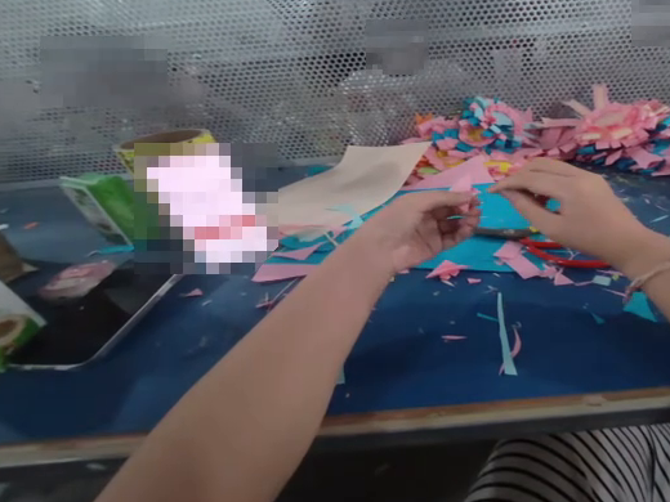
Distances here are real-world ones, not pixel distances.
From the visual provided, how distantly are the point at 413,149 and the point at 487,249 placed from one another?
294 millimetres

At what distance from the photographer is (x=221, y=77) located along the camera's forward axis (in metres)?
1.19

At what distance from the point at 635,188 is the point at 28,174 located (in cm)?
103.7

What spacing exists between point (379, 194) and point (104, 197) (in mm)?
317

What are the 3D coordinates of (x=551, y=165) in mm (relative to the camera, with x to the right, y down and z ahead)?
(152, -79, 263)

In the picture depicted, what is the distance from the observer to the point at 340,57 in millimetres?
1152

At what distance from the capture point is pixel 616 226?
0.25m

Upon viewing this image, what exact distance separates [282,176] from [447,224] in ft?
1.54

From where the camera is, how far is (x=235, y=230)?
1.612ft

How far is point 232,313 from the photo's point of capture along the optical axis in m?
0.42

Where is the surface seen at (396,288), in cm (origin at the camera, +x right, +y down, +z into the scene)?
(5.7, 4.4, 38.9)

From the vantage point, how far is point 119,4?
1.30 m

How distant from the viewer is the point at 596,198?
24.4 centimetres

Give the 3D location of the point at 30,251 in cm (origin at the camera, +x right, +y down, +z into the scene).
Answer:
(-38.6, -0.9, 68.8)

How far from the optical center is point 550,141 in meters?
0.60

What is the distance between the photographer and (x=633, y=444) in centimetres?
38.4

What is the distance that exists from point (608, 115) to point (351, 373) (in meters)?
0.53
